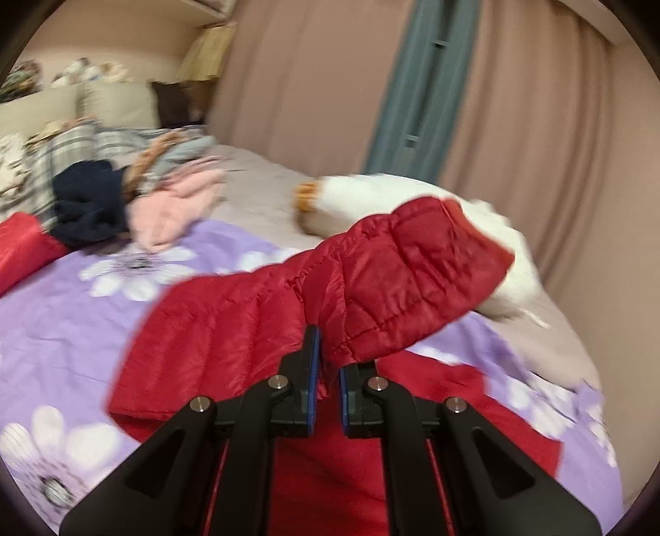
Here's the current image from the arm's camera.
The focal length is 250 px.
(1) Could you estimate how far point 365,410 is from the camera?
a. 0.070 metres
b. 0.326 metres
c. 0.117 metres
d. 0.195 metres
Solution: a. 0.070 metres
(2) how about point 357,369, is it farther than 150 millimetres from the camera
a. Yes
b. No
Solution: b. No
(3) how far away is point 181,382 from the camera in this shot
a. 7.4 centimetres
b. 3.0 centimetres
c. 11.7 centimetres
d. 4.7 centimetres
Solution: c. 11.7 centimetres
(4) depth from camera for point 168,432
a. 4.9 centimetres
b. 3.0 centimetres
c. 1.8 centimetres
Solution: a. 4.9 centimetres
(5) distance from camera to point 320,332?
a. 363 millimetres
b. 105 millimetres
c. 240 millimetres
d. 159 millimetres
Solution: b. 105 millimetres
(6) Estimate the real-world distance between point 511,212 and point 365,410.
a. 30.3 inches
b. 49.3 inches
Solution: b. 49.3 inches
